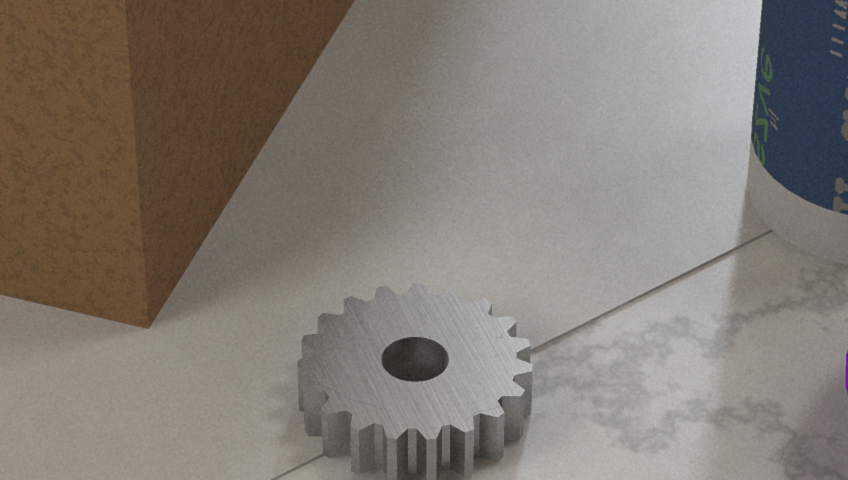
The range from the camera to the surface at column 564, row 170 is 76.7cm.
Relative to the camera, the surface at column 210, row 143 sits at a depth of 73.5cm.
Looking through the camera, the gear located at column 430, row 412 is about 68.0cm away.
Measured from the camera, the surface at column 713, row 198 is 75.9cm away.
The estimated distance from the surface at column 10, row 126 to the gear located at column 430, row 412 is 11.4cm.
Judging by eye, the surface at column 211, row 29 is 71.9cm from the camera.
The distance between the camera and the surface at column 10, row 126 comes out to 69.6cm.
